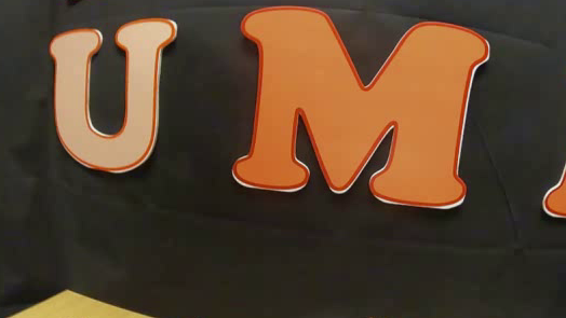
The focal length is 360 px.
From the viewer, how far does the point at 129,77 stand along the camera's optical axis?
1.735 ft

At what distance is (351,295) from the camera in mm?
551

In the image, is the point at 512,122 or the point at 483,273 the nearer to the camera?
the point at 512,122

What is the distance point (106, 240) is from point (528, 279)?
83.7 cm

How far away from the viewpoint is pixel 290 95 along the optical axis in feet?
1.599

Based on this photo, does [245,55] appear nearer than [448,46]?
No

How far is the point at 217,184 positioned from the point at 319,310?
0.319 m

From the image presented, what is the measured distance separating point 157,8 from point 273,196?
405 mm

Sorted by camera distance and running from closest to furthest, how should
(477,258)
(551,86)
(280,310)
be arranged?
(551,86)
(477,258)
(280,310)

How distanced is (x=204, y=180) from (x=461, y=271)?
46.7 cm

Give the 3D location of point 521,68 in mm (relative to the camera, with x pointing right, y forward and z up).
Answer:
(351, 406, 159)

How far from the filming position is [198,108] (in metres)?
0.521

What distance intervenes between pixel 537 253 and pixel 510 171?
0.191 m

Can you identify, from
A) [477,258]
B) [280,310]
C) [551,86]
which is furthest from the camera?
[280,310]

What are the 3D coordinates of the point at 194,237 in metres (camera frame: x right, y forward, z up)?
(-0.157, 0.584, -0.157)

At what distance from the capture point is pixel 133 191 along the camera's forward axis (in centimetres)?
58.8

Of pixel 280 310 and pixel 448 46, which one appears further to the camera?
pixel 280 310

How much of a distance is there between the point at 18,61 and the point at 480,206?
36.02 inches

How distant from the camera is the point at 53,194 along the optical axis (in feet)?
2.096

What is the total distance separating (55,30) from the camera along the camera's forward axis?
0.546 m

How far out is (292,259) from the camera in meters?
0.555

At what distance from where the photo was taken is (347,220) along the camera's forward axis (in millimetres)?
518

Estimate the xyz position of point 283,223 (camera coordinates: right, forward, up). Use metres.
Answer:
(0.001, 0.541, -0.117)
